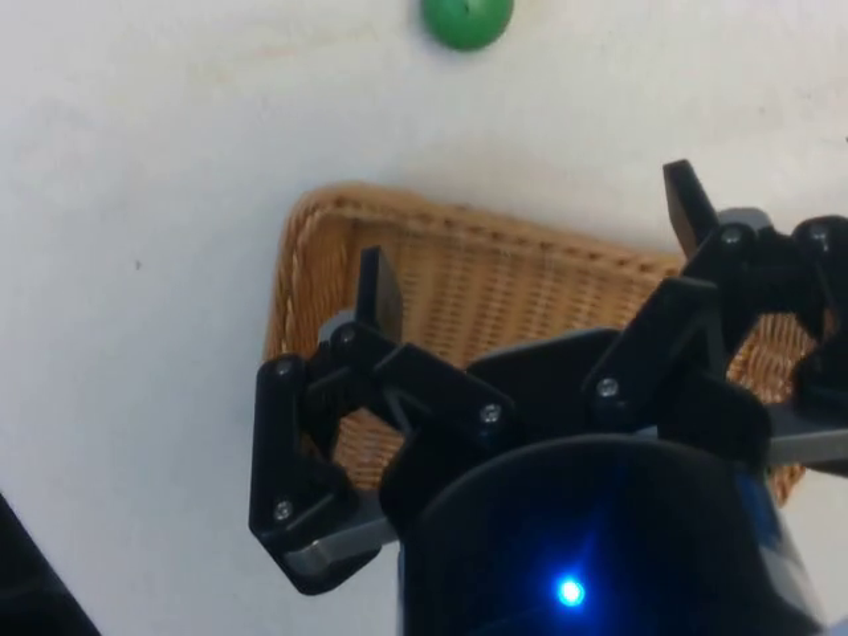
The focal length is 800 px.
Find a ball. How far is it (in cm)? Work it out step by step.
Pixel: (467, 19)
Opposite edges: (424, 25), (506, 25)
Size in the image = 506 - 424 = 82 px
True size ≈ 3.7 cm
Distance = focal length × true size / size in the image = 800 × 3.7 / 82 = 36.1 cm
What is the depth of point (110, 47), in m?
0.41
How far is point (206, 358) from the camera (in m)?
0.50
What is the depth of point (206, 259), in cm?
46.3
